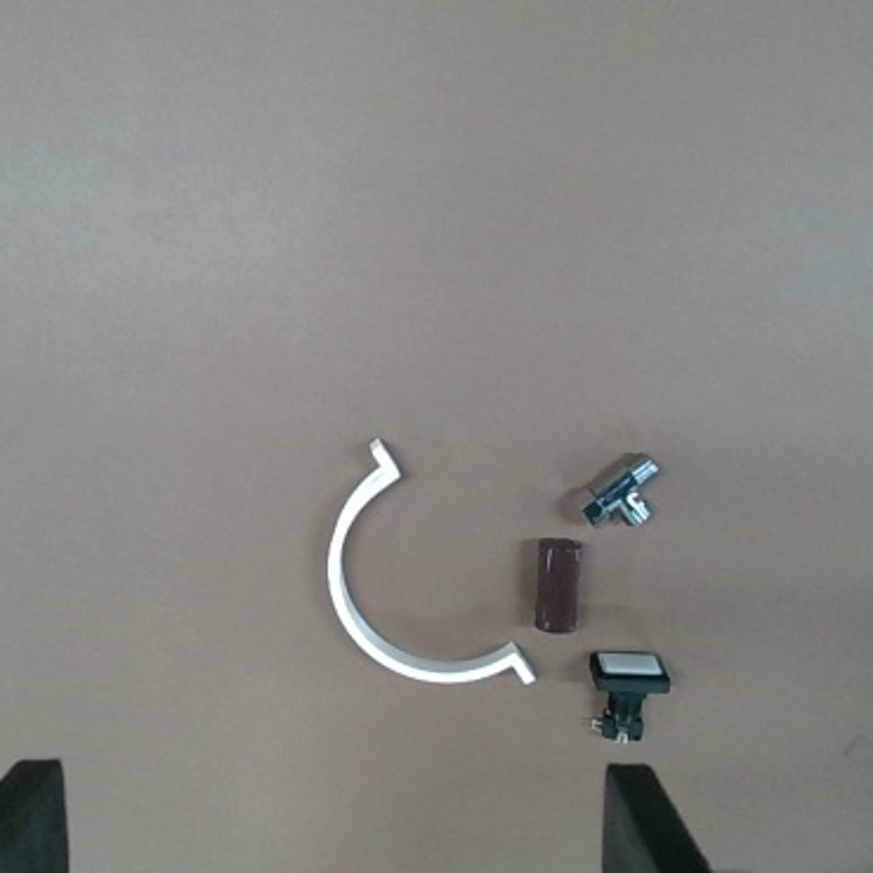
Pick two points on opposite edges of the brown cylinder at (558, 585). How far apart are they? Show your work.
Actual size: about 6.6 cm
Edges: (556, 633), (560, 539)
Apparent size = sqrt((560 - 556)^2 + (633 - 539)^2) = 94 px
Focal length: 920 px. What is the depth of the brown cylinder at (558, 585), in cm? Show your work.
Distance from the camera = focal length * actual size / apparent size = 920 * 6.6 / 94 = 64.6 cm
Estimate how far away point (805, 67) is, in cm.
58.4
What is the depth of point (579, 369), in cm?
62.2
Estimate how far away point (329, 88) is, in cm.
59.5
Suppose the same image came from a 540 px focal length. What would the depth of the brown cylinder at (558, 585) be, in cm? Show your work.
Distance from the camera = focal length * actual size / apparent size = 540 * 6.6 / 94 = 37.9 cm
